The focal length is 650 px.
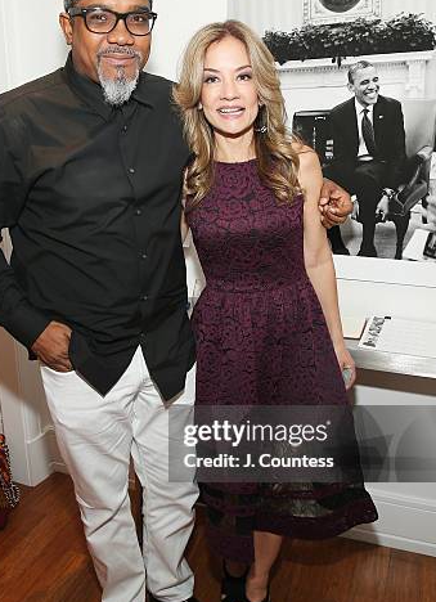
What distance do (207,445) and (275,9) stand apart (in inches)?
51.8

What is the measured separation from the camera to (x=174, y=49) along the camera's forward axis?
214 cm

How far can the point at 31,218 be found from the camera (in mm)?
1653

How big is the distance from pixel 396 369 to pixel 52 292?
3.30 ft

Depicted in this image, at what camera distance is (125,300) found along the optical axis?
168 cm

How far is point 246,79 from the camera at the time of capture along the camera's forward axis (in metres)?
1.68

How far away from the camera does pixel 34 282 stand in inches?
66.7

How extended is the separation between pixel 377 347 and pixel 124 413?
30.1 inches

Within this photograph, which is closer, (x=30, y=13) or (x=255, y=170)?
(x=255, y=170)

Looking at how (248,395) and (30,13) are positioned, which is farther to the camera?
(30,13)

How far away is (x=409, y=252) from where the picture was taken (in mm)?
2049

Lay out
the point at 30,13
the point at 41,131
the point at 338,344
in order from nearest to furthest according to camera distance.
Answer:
1. the point at 41,131
2. the point at 338,344
3. the point at 30,13

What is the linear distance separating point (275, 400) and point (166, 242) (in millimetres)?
542

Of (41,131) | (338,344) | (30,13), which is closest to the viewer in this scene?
(41,131)

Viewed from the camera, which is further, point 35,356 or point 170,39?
point 170,39

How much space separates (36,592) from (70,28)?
5.82 ft

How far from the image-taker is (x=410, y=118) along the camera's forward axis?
1.92 meters

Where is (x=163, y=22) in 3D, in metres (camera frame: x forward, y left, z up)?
(2.12, 0.17, 0.90)

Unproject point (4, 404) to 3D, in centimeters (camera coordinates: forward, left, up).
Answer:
(271, 90, -43)

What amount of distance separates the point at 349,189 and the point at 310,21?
51 cm

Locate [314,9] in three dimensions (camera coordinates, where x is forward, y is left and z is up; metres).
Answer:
(1.94, -0.28, 0.86)

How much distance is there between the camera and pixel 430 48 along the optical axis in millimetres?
1849

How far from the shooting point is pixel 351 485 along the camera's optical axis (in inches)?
74.1
